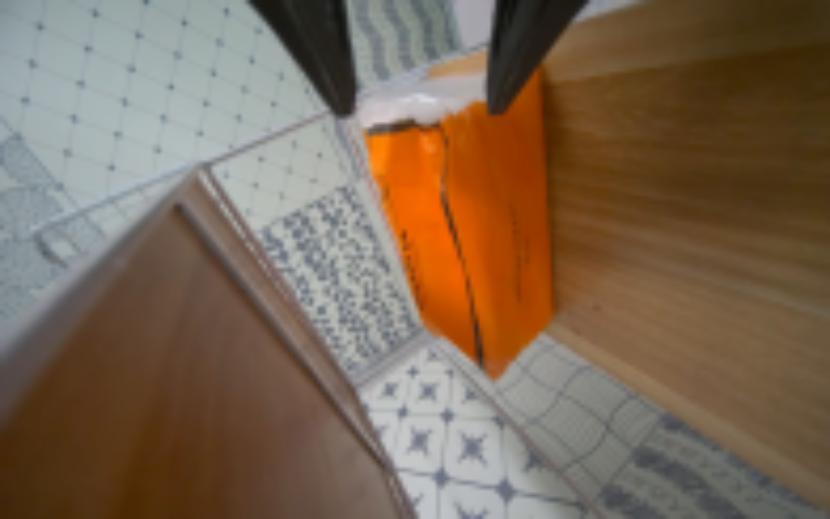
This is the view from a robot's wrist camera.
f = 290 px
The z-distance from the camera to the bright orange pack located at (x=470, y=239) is 138 millimeters.
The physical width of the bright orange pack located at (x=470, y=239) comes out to 86 millimeters.
